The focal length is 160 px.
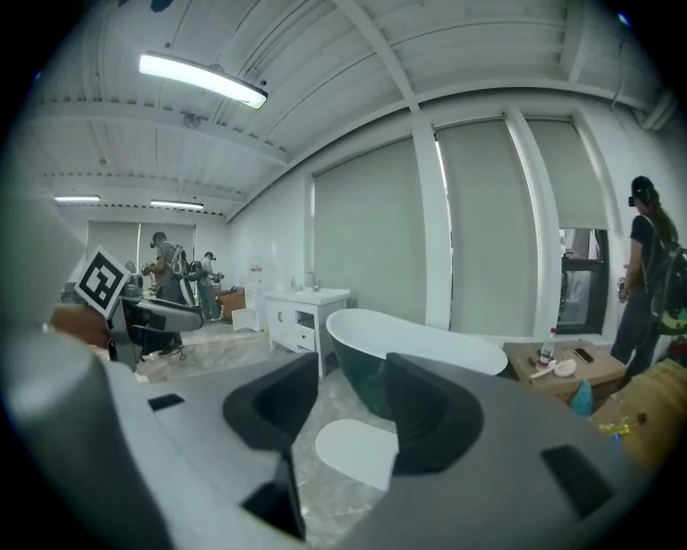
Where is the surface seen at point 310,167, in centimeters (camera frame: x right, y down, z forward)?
(-56.2, -162.1, 216.1)

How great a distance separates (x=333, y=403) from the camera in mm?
1103

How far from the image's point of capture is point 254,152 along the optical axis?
176.3cm

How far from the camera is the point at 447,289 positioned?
4.071 ft

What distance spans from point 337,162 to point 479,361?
2.70 m

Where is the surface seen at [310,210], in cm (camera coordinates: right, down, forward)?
(-56.5, -97.7, 233.8)

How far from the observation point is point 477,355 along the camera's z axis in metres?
0.91

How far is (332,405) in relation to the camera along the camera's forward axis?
1.07 m

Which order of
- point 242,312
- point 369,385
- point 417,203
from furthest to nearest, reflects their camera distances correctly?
point 242,312, point 417,203, point 369,385

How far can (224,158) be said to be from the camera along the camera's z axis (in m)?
1.98

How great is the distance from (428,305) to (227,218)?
5923 mm

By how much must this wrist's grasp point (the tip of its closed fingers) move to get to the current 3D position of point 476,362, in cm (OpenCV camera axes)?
(90.2, 56.5, 76.8)

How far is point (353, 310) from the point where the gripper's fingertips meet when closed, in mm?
1468

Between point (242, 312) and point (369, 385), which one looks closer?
point (369, 385)

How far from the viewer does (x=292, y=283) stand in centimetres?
219.6

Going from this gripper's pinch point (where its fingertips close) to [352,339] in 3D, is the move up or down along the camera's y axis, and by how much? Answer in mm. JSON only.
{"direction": "down", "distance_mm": 525}

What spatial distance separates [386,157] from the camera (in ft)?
5.39

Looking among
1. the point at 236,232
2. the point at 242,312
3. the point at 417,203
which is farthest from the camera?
the point at 236,232

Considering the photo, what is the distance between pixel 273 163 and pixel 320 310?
2676 millimetres

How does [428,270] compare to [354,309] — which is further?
[354,309]

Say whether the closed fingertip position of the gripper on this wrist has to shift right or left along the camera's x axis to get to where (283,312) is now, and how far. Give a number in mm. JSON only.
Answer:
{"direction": "left", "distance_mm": 722}

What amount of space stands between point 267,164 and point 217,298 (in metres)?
3.04

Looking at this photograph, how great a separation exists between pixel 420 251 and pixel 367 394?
1.30m

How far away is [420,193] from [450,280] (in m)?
0.91

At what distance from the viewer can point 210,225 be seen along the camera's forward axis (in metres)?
4.05

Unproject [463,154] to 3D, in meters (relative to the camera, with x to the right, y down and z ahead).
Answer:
(1.139, -1.188, 1.181)
